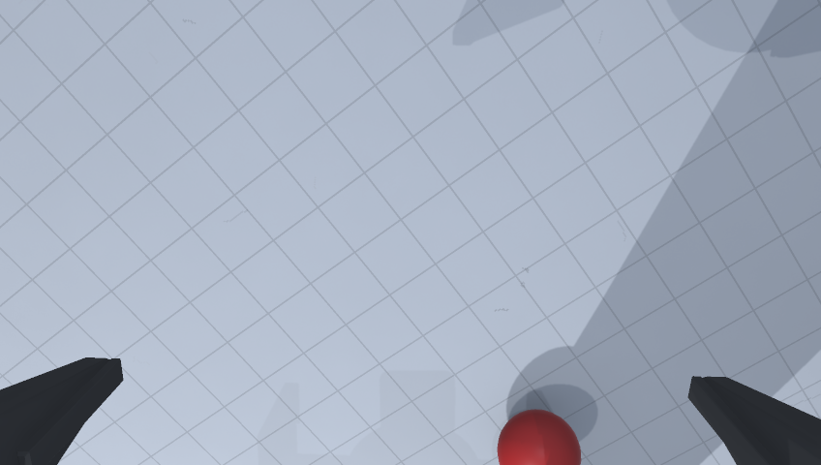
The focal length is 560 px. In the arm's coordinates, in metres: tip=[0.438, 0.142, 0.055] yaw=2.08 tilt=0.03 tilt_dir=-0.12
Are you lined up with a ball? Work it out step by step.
Ball: at (537, 440)
Going straight down, the gripper lands at: (417, 184)
Offset right in the picture: about 0.059 m
Offset up in the picture: about -0.111 m
Picture right, in the arm's axes = (cos(yaw), sin(yaw)) = (cos(2.08), sin(2.08)) = (-0.487, 0.873)
Picture up, in the arm's axes = (-sin(yaw), cos(yaw)) = (-0.873, -0.487)
Move = offset right * picture right + offset up * picture up = 0.059 * (-0.487, 0.873) + (-0.111) * (-0.873, -0.487) = (0.068, 0.106) m
Target = tip + move = (0.438, 0.142) + (0.068, 0.106) = (0.506, 0.248) m
Distance to move = sqrt(0.068^2 + 0.106^2) = 0.126 m
Lined up (within 0.02 m)? 0.126 >= 0.02, so no
